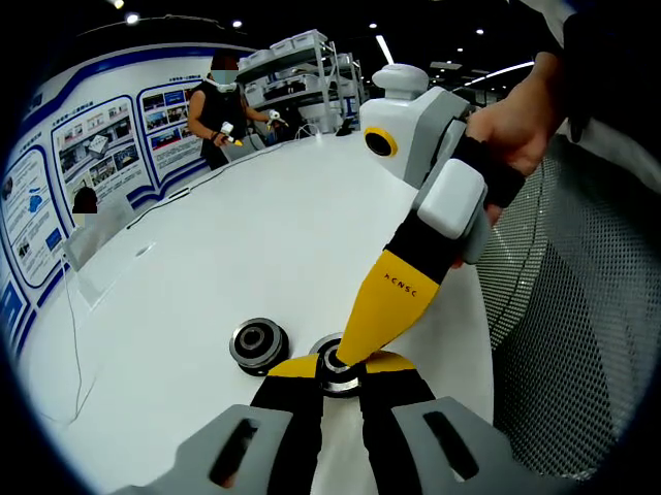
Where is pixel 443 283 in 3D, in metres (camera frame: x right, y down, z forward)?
(0.097, 0.027, 0.182)

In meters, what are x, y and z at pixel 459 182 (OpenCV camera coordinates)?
(0.051, -0.030, 0.077)

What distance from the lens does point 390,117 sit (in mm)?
117

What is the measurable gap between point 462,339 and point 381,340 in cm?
8.7

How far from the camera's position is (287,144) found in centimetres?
127.6

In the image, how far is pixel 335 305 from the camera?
0.599 ft

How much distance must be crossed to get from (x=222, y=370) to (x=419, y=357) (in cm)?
14.9

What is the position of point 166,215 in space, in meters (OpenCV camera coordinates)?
(-0.552, -0.124, 0.545)

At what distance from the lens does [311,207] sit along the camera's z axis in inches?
13.97

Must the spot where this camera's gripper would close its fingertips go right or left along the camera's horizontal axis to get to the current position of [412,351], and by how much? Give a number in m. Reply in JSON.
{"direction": "right", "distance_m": 0.049}

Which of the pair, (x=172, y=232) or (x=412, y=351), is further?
(x=172, y=232)

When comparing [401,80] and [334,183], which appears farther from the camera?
[334,183]

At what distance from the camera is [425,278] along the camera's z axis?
0.084m

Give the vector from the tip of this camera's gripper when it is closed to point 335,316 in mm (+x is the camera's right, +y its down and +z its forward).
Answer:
(-5, -7, 58)

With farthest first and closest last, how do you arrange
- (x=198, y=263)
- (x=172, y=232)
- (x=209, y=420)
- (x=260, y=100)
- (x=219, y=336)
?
(x=260, y=100)
(x=172, y=232)
(x=198, y=263)
(x=219, y=336)
(x=209, y=420)

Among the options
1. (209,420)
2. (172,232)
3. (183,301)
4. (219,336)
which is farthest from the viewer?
(172,232)

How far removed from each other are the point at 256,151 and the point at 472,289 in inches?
67.58

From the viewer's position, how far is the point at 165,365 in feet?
0.451

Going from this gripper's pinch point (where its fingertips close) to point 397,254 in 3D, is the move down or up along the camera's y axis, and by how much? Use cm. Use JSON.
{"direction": "up", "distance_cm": 5.8}

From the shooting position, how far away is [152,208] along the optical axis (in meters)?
0.706

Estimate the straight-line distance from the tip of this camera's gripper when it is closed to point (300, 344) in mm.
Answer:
51

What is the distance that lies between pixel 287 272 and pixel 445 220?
0.589 ft

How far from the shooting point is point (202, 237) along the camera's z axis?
339mm

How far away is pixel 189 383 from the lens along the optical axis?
12.6 centimetres

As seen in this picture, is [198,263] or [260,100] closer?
[198,263]

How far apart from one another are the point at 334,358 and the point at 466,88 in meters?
7.659

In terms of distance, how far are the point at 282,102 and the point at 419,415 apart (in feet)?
9.403
